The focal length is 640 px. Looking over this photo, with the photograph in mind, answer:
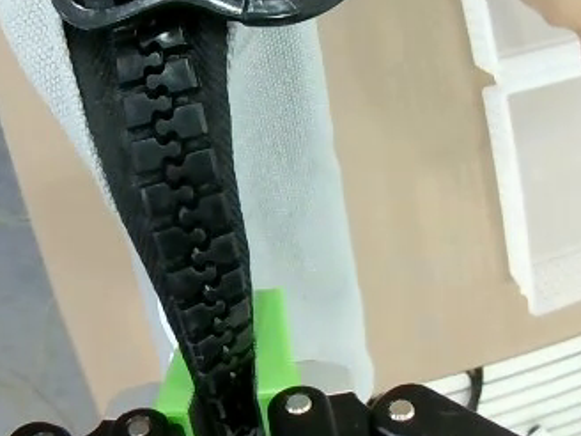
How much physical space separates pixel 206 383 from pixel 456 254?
1.731 ft

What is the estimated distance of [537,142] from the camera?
1.935ft

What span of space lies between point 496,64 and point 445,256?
0.668 ft

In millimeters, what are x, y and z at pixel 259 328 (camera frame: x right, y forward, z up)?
(-6, 130, -23)

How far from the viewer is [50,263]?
582mm

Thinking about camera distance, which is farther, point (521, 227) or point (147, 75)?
point (521, 227)

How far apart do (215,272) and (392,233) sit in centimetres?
50.4

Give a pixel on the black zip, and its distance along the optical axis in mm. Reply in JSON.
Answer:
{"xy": [172, 199], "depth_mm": 107}

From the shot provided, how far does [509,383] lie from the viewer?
83.1 centimetres

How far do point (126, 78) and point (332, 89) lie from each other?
47.0 centimetres

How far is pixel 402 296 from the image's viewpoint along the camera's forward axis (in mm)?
628

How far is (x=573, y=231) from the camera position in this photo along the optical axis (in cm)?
62.2

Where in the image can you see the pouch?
(312,181)

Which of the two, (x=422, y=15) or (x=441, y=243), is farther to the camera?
(x=441, y=243)

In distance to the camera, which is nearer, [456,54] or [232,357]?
[232,357]

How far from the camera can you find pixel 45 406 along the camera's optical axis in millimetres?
1618

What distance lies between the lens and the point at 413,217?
23.75 inches

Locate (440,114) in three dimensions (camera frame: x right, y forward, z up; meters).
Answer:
(0.138, 0.576, 0.093)

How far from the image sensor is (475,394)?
2.690 feet
